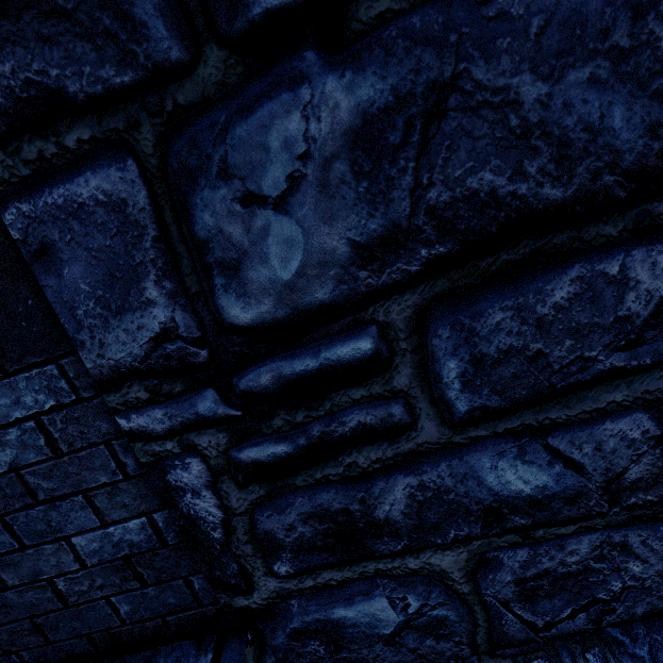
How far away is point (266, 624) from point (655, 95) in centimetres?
196

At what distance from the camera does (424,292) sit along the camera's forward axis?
0.92 m

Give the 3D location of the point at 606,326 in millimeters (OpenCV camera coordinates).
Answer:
(757, -15, 948)

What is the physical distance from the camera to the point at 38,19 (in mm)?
758

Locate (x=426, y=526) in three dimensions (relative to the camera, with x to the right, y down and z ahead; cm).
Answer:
(31, 65, 113)

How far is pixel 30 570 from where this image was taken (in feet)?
4.06

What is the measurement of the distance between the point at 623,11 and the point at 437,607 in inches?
70.1

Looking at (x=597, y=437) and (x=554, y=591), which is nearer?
(x=597, y=437)

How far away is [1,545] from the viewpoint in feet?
3.96

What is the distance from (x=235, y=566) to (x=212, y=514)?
0.75 ft

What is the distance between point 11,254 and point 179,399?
602 mm

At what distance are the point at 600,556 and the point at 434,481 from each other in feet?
2.16

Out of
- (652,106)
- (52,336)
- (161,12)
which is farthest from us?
(52,336)

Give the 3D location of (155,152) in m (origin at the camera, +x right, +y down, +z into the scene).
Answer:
(-0.43, -0.44, 0.83)

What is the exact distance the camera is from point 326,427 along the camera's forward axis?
3.39ft

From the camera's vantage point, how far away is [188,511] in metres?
1.13

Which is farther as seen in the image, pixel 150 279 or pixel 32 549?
pixel 32 549

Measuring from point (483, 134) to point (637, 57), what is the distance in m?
0.36

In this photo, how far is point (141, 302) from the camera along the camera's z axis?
930 millimetres

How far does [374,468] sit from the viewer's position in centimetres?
107

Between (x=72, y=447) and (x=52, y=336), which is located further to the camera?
(x=72, y=447)

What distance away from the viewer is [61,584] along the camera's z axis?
1.25 metres

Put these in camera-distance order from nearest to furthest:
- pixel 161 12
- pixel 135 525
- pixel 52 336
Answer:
1. pixel 161 12
2. pixel 52 336
3. pixel 135 525
